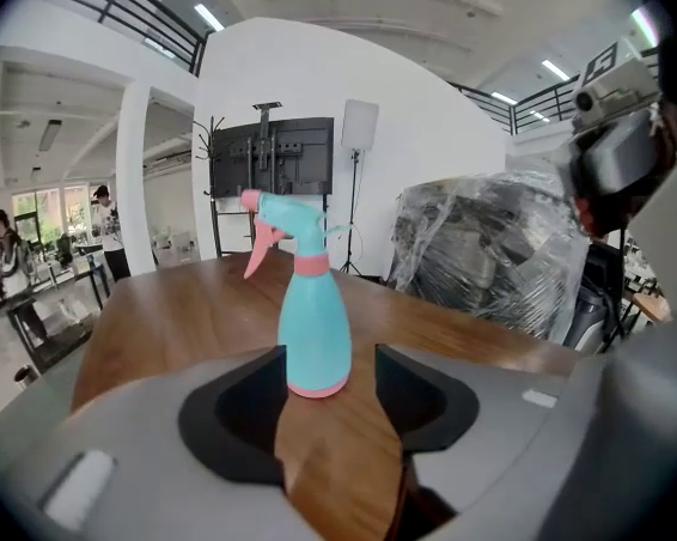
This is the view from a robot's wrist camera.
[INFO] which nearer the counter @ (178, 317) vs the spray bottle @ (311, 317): spray bottle
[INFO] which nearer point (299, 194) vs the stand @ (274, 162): stand @ (274, 162)
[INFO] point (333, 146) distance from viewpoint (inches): 53.9
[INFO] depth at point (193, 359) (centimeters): 18.8
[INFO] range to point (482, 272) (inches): 15.3
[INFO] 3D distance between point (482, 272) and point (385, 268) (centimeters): 141.4
